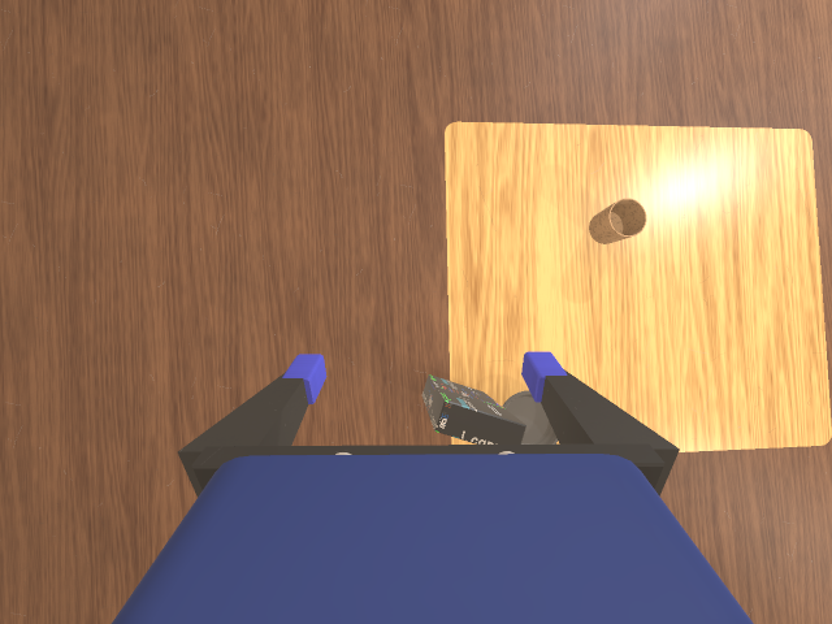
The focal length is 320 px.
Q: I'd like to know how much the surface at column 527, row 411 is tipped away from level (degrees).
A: 0
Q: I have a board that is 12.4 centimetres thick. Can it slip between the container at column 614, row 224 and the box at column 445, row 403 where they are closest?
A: Yes
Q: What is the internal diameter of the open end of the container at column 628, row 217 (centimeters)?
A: 3.1
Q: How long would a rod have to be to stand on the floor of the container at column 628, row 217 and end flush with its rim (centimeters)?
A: 2.5
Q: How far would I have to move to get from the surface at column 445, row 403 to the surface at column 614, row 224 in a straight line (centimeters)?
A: 24.0
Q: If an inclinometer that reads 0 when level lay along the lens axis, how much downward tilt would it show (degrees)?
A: 86
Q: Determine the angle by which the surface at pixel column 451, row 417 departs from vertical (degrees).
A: 90
